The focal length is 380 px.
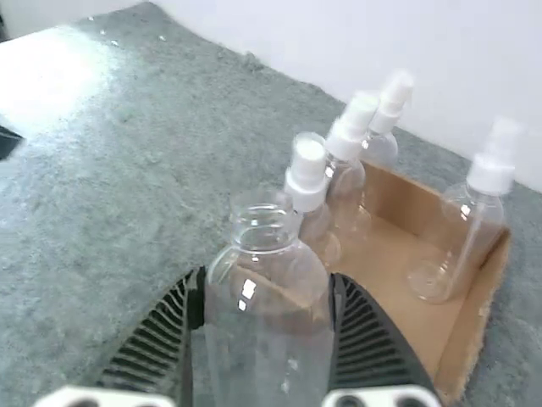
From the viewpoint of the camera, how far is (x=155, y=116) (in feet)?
1.365

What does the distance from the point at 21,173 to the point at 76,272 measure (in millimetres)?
131

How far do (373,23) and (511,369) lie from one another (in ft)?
1.266

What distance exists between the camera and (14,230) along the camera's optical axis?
0.313 metres

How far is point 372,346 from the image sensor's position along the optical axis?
9.3cm

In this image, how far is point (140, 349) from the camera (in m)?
0.091

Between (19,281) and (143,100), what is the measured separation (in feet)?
0.769

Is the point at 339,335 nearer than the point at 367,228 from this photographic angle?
Yes

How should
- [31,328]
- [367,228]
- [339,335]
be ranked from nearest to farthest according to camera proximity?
[339,335], [31,328], [367,228]

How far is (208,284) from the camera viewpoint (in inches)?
4.97

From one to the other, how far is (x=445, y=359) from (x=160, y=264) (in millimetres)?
227

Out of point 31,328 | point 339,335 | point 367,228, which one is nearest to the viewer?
point 339,335

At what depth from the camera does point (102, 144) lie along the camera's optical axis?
0.383m

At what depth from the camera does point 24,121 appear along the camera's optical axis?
40.2 cm

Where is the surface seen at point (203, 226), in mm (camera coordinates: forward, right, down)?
(322, -63, 19)

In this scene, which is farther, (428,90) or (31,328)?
(428,90)

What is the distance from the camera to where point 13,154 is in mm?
370

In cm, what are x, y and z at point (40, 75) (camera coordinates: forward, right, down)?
(46.0, -28.7, -15.5)

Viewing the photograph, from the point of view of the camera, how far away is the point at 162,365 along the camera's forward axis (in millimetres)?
88

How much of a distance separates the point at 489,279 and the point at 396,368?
264 mm

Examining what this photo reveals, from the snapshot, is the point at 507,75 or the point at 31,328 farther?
the point at 507,75

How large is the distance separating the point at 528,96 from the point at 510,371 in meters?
0.292

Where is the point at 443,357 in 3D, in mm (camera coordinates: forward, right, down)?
(293, 126, 117)
